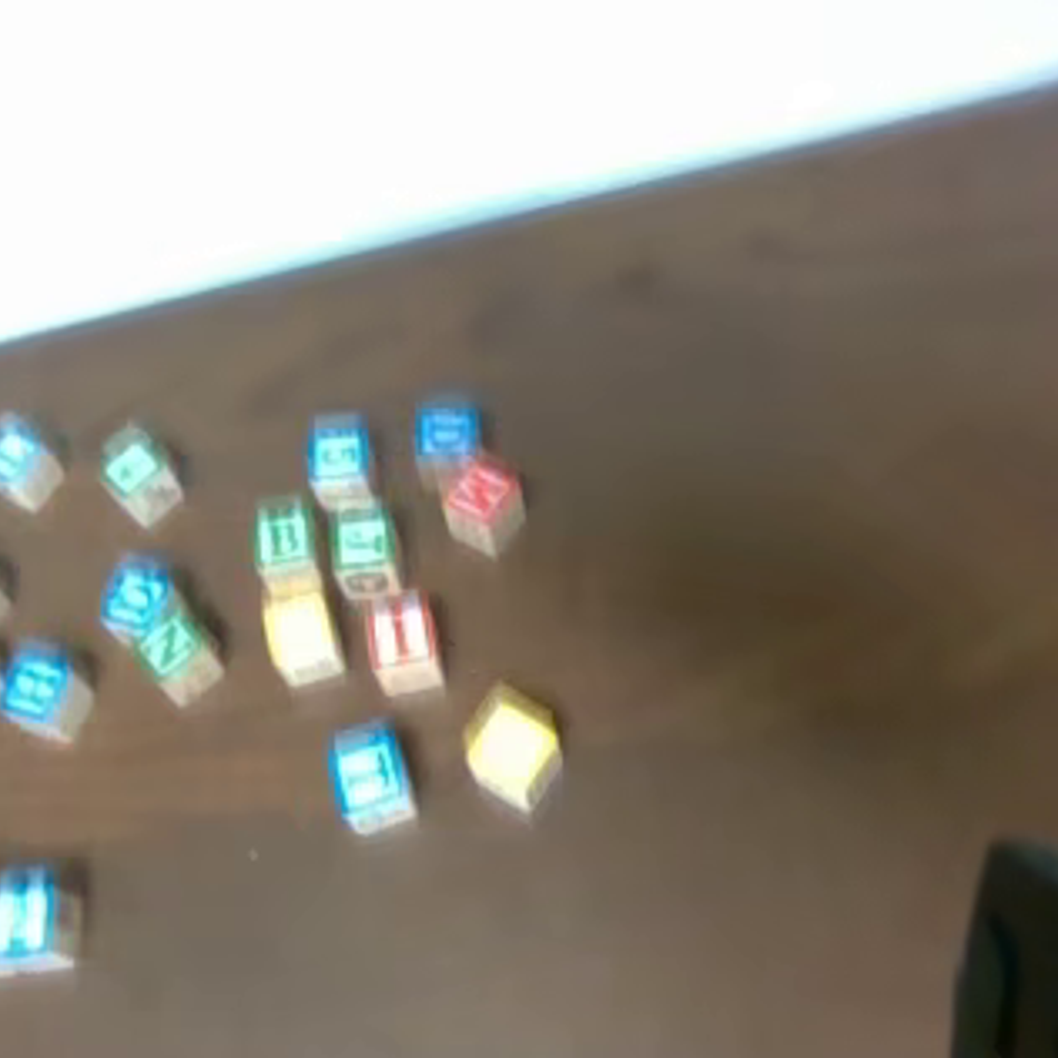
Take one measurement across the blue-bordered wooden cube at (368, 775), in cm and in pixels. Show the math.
Physical size ≈ 4.3 cm
Endpoints: (354, 732), (385, 824)
Apparent size = √((385 − 354)² + (824 − 732)²) = 97 px
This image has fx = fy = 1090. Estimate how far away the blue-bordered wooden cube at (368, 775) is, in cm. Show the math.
Distance = focal length × physical size / apparent size = 1090 × 4.3 / 97 = 48.3 cm
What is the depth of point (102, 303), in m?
0.705
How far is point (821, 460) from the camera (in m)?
0.545
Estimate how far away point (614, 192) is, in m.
0.667
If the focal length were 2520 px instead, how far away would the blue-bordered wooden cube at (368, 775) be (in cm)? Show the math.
Distance = focal length × physical size / apparent size = 2520 × 4.3 / 97 = 111.7 cm
